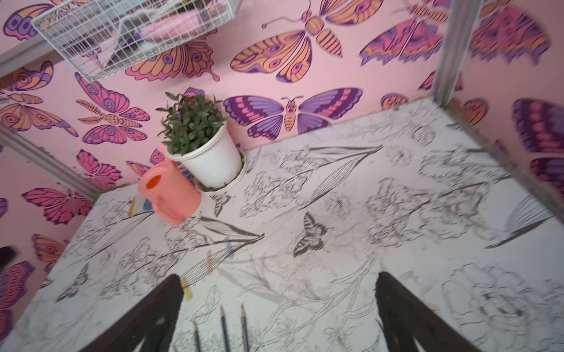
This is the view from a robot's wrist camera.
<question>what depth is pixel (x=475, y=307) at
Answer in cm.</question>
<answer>Approximately 26.3 cm</answer>
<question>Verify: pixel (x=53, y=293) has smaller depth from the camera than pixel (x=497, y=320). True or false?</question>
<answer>False</answer>
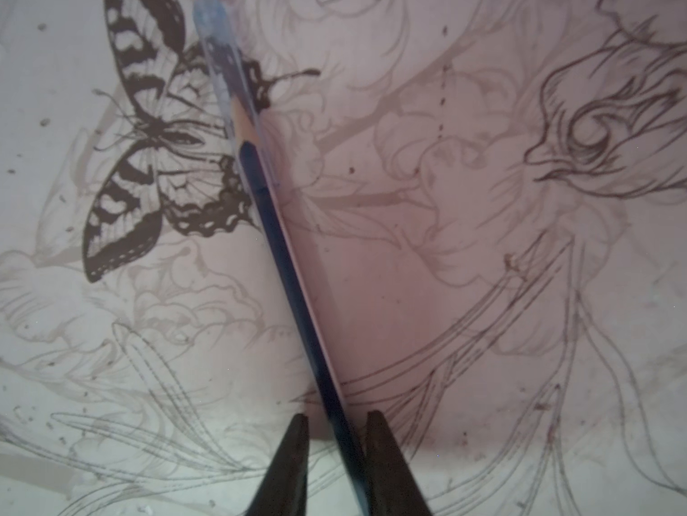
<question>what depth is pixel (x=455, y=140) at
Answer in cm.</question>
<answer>Approximately 8.5 cm</answer>
